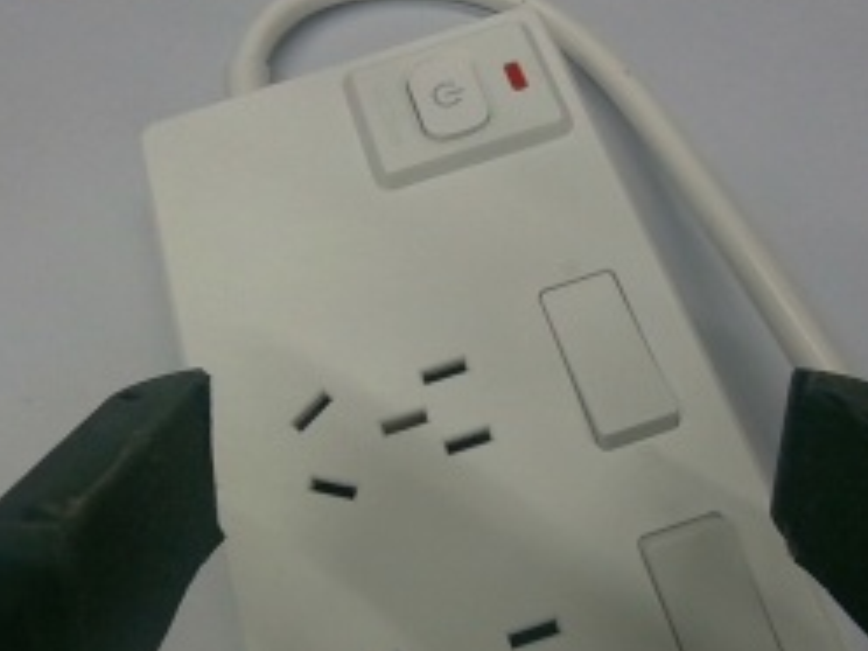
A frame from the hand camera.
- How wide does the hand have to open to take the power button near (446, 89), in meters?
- About 0.013 m.
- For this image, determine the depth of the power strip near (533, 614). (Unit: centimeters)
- That's 11.3 cm.
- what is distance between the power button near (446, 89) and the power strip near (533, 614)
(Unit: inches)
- Around 3.8 in, point to point.
